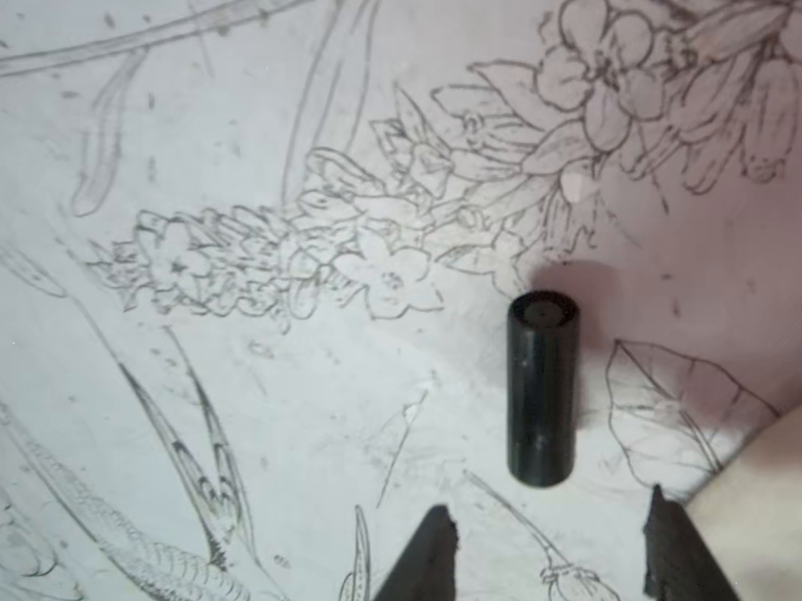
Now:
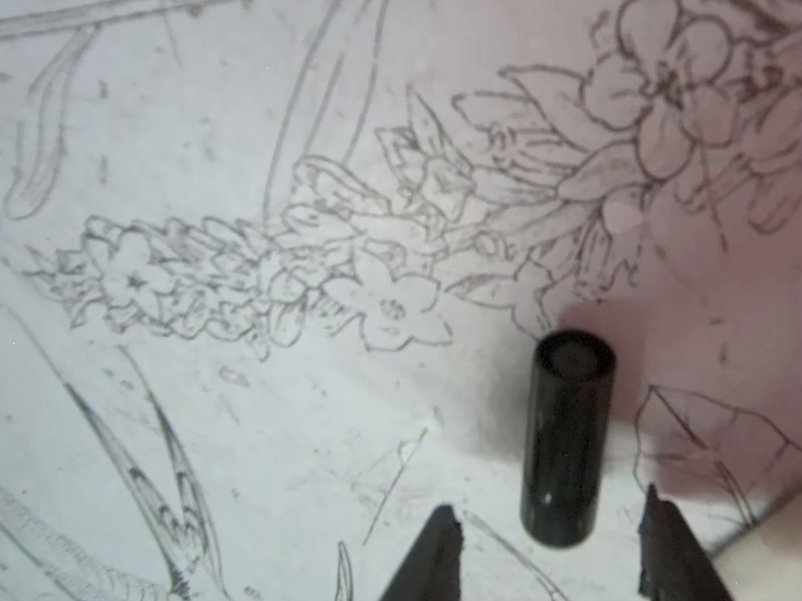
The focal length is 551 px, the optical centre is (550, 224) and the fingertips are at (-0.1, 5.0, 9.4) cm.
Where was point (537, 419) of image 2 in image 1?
[517, 371]
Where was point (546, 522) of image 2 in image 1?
[528, 464]
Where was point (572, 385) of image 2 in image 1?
[541, 333]
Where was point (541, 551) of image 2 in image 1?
[531, 501]
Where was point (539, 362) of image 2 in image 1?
[514, 318]
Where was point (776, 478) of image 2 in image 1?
[734, 424]
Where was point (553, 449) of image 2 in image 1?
[531, 399]
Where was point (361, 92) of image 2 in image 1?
[357, 91]
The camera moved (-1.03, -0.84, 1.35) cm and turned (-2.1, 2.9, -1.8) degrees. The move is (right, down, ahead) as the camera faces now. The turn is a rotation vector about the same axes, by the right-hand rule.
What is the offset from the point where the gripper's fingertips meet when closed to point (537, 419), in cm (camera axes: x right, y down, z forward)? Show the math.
In image 1: (517, 371)
Lens distortion: small
With the camera's turn undone = (517, 371) rotated by (2.1, -2.9, 1.8) degrees = (485, 349)
Shift in y = 349 - 419 = -70 px
Pixels from centre = 349 - 224 = 125 px
Depth = (focal length × move down - pixels from centre × move ahead) / shift = (551 × (-0.84) - 125 × 1.35) / (-70) = (-462.84 - 168.75) / (-70) = -631.59 / (-70) = 9.0 cm
Right of the camera ≈ -0.2 cm
Down from the camera ≈ 3.0 cm
Offset = (right, down, depth) - fingertips = (-0.2, 3.0, 9.0) - (-0.1, 5.0, 9.4) = (-0.1, -2.0, -0.4) cm
Is that point where the fingertips would close? no
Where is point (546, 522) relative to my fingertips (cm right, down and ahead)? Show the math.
In image 1: (528, 464)
Lens distortion: small
With the camera's turn undone = (528, 464) rotated by (2.1, -2.9, 1.8) degrees = (493, 440)
Shift in y = 440 - 522 = -82 px
Pixels from centre = 440 - 224 = 216 px
Depth = (focal length × move down - pixels from centre × move ahead) / shift = (551 × (-0.84) - 216 × 1.35) / (-82) = (-462.84 - 291.6) / (-82) = -754.44 / (-82) = 9.2 cm
Right of the camera ≈ -0.1 cm
Down from the camera ≈ 4.7 cm
Offset = (right, down, depth) - fingertips = (-0.1, 4.7, 9.2) - (-0.1, 5.0, 9.4) = (0.0, -0.3, -0.2) cm
Is that point where the fingertips would close? yes
